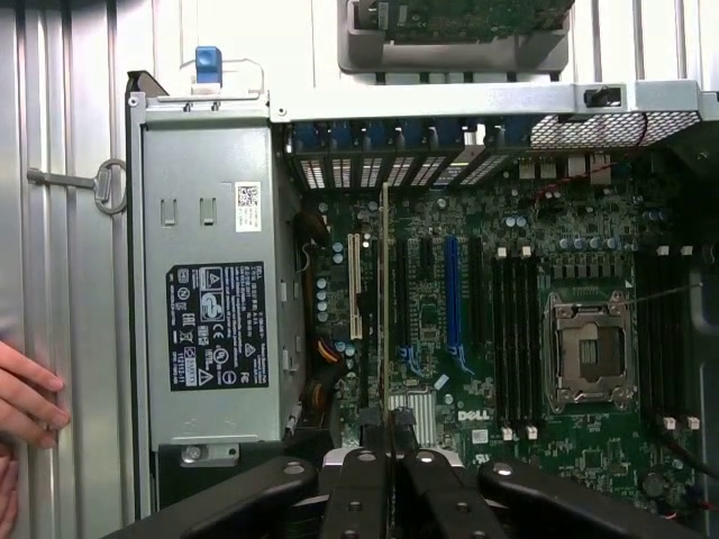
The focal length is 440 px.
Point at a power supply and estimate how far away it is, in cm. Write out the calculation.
Location: (212, 325)
Edge pixels: (212, 127), (224, 444)
Size in pixels = √((224 - 212)² + (444 - 127)²) = 317 px
Physical size ≈ 16.1 cm
Distance = focal length · physical size / size in pixels = 440 · 16.1 / 317 = 22.3 cm
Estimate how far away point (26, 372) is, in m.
0.370
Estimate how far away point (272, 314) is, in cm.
22.6
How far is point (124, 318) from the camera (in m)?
0.384
